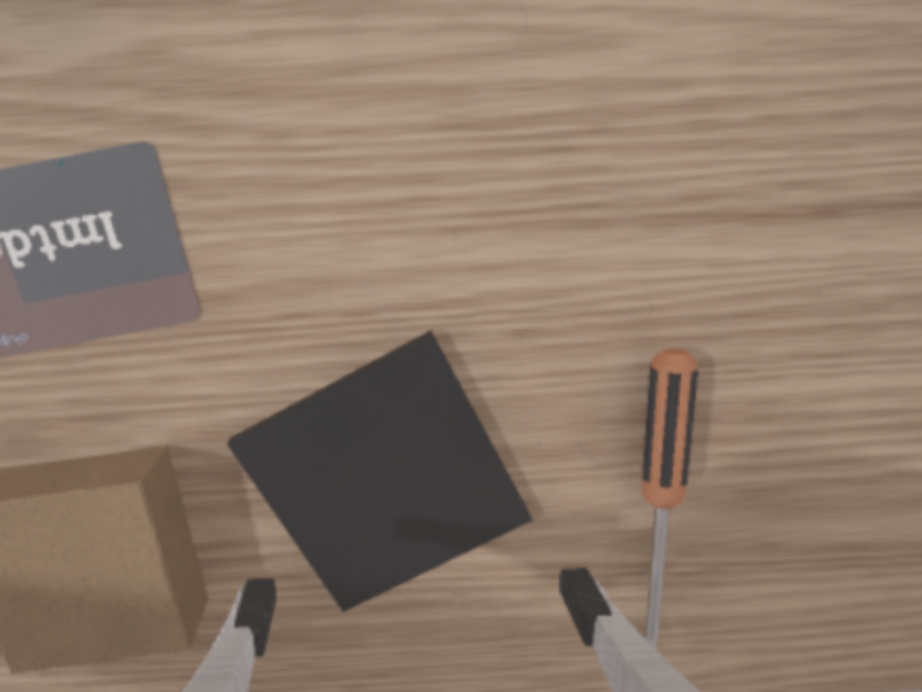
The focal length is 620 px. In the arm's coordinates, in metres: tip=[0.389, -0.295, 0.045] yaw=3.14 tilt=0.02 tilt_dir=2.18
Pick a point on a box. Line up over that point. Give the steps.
Box: pixel (83, 560)
Going straight down, the gripper lands at: (406, 501)
Offset right in the picture: about -0.102 m
Offset up in the picture: about -0.004 m
Picture right, in the arm's axes = (cos(yaw), sin(yaw)) = (cos(3.14), sin(3.14)) = (-1.000, 0.002)
Picture up, in the arm's axes = (-sin(yaw), cos(yaw)) = (-0.002, -1.000)
Move = offset right * picture right + offset up * picture up = -0.102 * (-1.000, 0.002) + (-0.004) * (-0.002, -1.000) = (0.102, 0.004) m
Target = tip + move = (0.389, -0.295) + (0.102, 0.004) = (0.491, -0.291) m
Length of the move = sqrt(0.102^2 + 0.004^2) = 0.102 m
Lined up to begin with (within 0.02 m)? 0.102 >= 0.02, so no
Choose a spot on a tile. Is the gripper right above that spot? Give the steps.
Tile: pixel (382, 473)
Going straight down, the gripper lands at: (406, 501)
Offset right in the picture: about -0.008 m
Offset up in the picture: about 0.011 m
Picture right, in the arm's axes = (cos(yaw), sin(yaw)) = (cos(3.14), sin(3.14)) = (-1.000, 0.002)
Picture up, in the arm's axes = (-sin(yaw), cos(yaw)) = (-0.002, -1.000)
Move = offset right * picture right + offset up * picture up = -0.008 * (-1.000, 0.002) + 0.011 * (-0.002, -1.000) = (0.008, -0.011) m
Target = tip + move = (0.389, -0.295) + (0.008, -0.011) = (0.397, -0.306) m
Length of the move = sqrt(0.008^2 + (-0.011)^2) = 0.014 m
Lined up (within 0.02 m)? 0.014 < 0.02, so yes
